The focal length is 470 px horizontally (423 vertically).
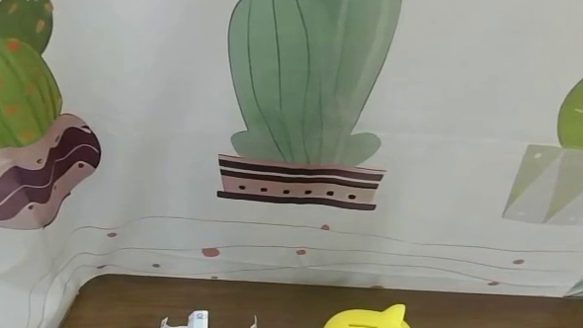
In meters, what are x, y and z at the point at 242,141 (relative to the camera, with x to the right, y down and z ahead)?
(-0.054, -0.027, 0.525)

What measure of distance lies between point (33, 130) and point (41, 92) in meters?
0.041

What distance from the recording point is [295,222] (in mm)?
604

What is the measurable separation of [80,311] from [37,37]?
433 millimetres

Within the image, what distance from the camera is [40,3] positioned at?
16.23 inches

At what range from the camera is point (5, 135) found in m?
0.433

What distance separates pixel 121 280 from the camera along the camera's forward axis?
0.697 metres

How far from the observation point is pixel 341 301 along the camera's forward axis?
686 millimetres

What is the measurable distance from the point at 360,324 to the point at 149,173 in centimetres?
31.8

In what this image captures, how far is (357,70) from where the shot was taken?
0.467 meters

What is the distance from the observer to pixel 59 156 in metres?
0.504

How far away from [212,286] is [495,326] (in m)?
0.408

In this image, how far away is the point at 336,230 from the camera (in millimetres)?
614

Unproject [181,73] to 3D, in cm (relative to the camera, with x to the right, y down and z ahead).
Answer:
(-11.1, -9.9, 48.2)

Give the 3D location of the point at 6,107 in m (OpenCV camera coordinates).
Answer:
(-0.260, -0.058, 0.421)

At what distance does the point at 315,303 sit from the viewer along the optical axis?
677mm
